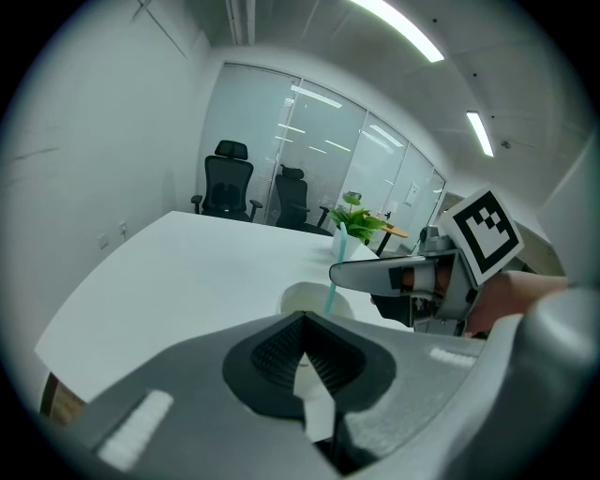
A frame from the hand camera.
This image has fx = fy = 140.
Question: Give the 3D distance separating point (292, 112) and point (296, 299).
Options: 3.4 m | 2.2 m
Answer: 2.2 m

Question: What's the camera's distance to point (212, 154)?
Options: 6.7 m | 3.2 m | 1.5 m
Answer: 1.5 m

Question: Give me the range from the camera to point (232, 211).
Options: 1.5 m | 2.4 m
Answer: 1.5 m

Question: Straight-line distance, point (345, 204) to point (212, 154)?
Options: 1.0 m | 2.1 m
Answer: 2.1 m

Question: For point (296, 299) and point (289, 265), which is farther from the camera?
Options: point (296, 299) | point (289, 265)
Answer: point (289, 265)

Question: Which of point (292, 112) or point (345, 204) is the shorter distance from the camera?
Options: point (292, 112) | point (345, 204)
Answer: point (292, 112)

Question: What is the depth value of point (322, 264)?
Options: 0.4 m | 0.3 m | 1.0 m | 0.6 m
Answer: 0.4 m

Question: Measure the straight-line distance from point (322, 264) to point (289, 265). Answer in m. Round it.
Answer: 0.1 m

